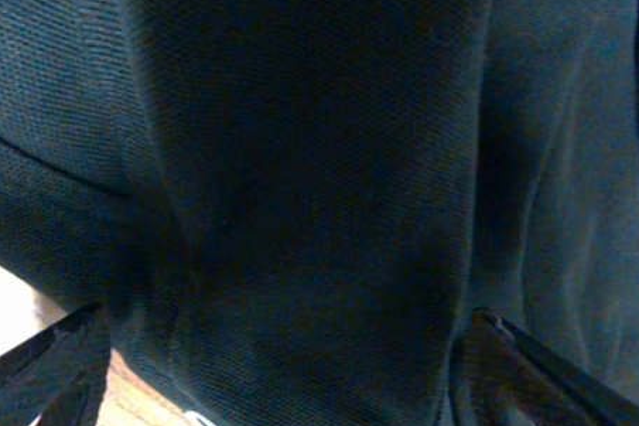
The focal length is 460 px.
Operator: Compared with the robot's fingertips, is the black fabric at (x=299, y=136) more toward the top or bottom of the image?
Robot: top
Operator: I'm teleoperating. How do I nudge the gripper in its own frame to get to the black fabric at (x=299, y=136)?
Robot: right 2 millimeters; up 43 millimeters; forward 6 millimeters
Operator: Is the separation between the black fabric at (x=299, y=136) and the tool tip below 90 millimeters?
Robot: yep
